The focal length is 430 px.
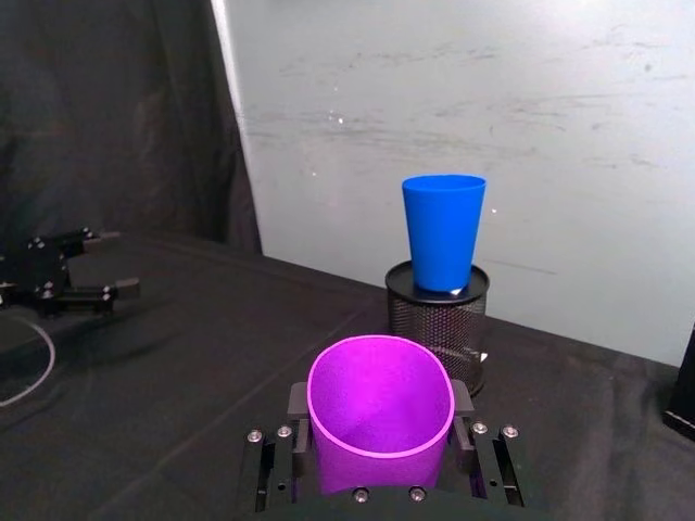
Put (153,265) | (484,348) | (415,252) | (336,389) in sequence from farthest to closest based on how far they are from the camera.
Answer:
1. (153,265)
2. (484,348)
3. (415,252)
4. (336,389)

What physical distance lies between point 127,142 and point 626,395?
0.905 meters

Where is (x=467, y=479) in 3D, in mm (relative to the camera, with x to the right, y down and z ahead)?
(81, 146, 285)

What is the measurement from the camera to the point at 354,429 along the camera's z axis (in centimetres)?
17.7

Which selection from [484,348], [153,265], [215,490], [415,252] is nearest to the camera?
[215,490]

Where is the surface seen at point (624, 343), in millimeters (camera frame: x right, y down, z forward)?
(433, 128, 660)

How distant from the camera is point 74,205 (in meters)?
0.808

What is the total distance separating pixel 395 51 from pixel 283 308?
0.494 meters

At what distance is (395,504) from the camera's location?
101 millimetres

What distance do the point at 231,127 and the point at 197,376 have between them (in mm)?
769

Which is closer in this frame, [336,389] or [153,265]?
[336,389]

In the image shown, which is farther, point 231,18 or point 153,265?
point 231,18

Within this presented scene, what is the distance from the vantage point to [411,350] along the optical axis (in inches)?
6.40

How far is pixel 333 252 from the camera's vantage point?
100.0 centimetres

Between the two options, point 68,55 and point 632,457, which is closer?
point 632,457

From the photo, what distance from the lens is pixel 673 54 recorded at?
50.8 centimetres

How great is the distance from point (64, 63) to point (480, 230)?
2.606 ft

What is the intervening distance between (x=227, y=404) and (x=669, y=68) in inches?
24.70

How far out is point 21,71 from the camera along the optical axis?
0.720 m

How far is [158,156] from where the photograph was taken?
2.951ft

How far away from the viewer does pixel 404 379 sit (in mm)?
168

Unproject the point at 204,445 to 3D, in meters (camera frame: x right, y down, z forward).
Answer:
(-0.108, 0.141, 0.324)

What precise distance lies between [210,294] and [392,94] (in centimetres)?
47.4
